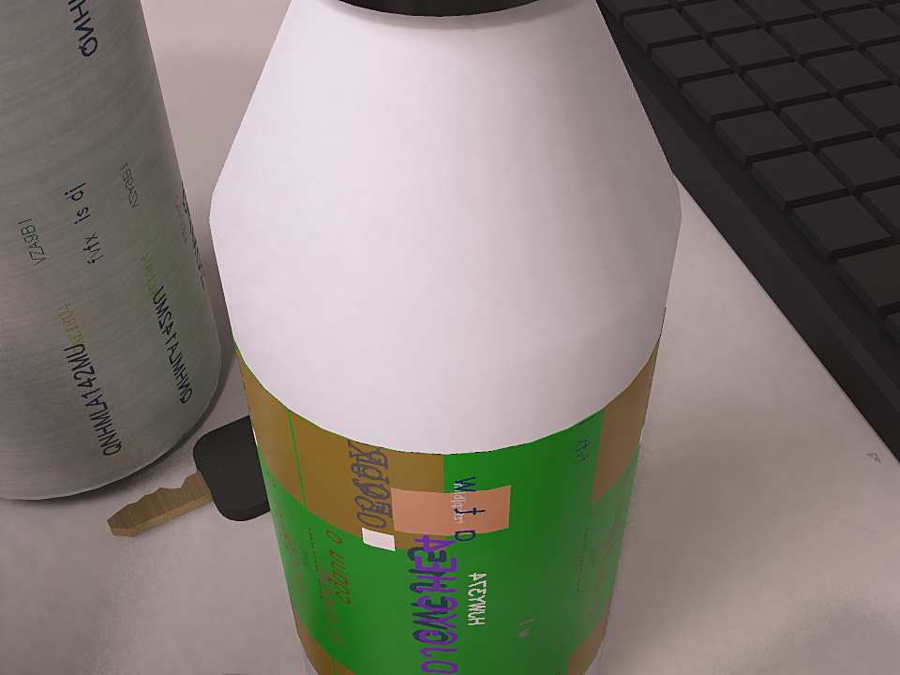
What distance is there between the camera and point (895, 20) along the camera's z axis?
0.316 m

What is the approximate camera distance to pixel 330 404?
114 mm

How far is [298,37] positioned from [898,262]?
0.178m

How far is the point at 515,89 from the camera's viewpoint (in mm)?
98

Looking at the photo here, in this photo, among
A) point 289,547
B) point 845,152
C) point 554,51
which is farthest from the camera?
point 845,152

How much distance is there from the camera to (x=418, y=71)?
3.78 inches

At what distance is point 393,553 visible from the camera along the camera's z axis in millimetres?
130

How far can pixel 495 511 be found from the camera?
0.405 feet

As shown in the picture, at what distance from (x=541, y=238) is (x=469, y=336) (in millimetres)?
12

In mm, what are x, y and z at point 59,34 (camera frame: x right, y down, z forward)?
(-57, -44, 155)

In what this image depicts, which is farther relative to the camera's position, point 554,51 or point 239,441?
point 239,441

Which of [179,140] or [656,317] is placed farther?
[179,140]

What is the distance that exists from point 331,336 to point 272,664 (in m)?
0.104

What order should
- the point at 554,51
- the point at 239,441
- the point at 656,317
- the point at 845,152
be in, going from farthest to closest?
the point at 845,152
the point at 239,441
the point at 656,317
the point at 554,51

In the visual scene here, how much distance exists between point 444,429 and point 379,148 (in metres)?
0.031

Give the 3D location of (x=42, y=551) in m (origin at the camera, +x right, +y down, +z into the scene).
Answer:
(-0.079, 0.041, 0.207)

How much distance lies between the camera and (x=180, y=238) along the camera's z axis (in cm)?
20.1

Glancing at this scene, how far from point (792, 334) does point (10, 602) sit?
0.175 m

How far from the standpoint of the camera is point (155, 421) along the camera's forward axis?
0.212 metres

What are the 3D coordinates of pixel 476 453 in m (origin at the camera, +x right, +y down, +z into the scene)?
(0.003, 0.012, 0.115)

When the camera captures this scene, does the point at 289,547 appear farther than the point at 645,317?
Yes

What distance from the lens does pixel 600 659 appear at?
0.624 ft
